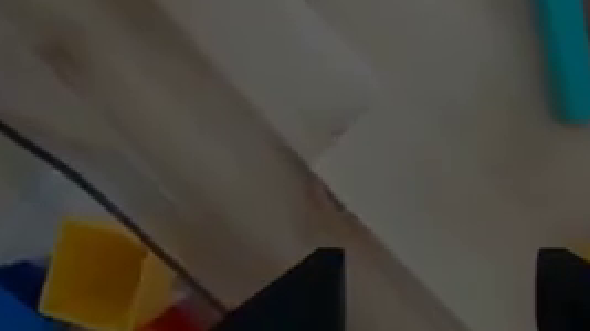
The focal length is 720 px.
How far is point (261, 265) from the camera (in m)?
0.289
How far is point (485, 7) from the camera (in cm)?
28.4
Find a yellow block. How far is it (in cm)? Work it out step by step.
Location: (98, 296)
Edge pixels: (52, 264), (171, 296)
Apparent size = √((171 − 52)² + (296 − 264)²) = 123 px
True size ≈ 4.0 cm
Depth = focal length × true size / apparent size = 720 × 4.0 / 123 = 23.4 cm
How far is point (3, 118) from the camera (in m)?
0.294
